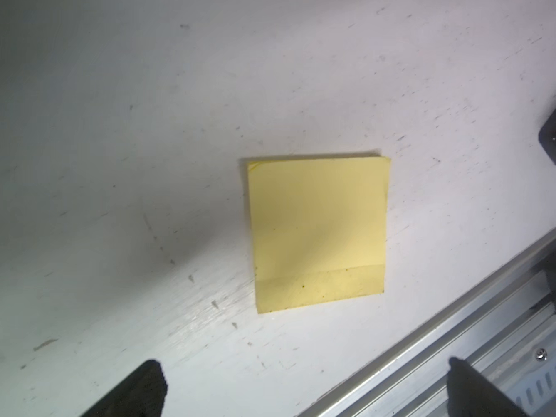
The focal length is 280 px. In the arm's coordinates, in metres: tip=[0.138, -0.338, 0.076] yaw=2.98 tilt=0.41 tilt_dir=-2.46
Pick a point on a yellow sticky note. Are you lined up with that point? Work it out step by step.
Yellow sticky note: pixel (317, 201)
Spot straight below the gripper: (281, 295)
Offset right in the image ≈ 0.022 m
Offset up in the image ≈ 0.048 m
Image right, in the arm's axes = (cos(yaw), sin(yaw)) = (cos(2.98), sin(2.98)) = (-0.987, 0.161)
Image up, in the arm's axes = (-sin(yaw), cos(yaw)) = (-0.161, -0.987)
Move = offset right × image right + offset up × image up = 0.022 × (-0.987, 0.161) + 0.048 × (-0.161, -0.987) = (-0.029, -0.044) m
Target = tip + move = (0.138, -0.338) + (-0.029, -0.044) = (0.109, -0.382) m
Length of the move = √((-0.029)² + (-0.044)²) = 0.053 m
Lined up (within 0.02 m)? 0.053 ≥ 0.02, so no
